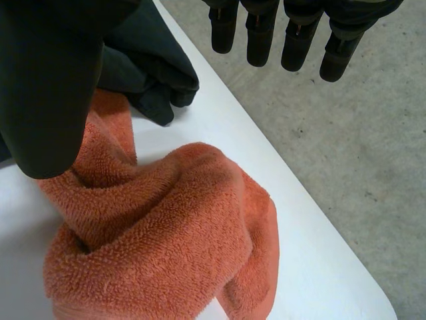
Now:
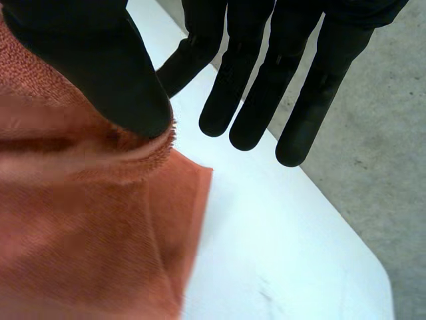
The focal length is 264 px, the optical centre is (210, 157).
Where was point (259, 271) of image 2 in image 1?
[286, 308]
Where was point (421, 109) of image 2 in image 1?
out of view
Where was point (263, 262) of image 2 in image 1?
[289, 298]
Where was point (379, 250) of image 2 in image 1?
[385, 283]
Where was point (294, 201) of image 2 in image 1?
[307, 231]
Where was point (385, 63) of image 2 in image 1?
[400, 100]
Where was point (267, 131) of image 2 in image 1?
[279, 156]
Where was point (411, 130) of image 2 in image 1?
[423, 166]
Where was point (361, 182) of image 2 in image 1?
[370, 213]
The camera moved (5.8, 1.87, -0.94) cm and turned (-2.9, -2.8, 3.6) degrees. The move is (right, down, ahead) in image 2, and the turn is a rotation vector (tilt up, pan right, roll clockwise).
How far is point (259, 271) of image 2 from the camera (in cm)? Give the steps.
Match in image 1: (286, 308)
Lens distortion: small
Corrected for the turn = (286, 308) rotated by (2.9, 2.8, -3.6) degrees = (307, 288)
Shift in x = 307 - 259 = 48 px
Pixels from centre = 307 - 210 = 97 px
Depth = (focal length * move right - pixels from centre * move ahead) / shift = (264 * 5.8 - 97 * (-0.94)) / 48 = (1531.2 - (-91.18)) / 48 = 1622.38 / 48 = 33.8 cm
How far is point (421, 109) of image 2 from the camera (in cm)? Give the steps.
Match in image 1: out of view, so can't triangulate
Depth: about 49.1 cm
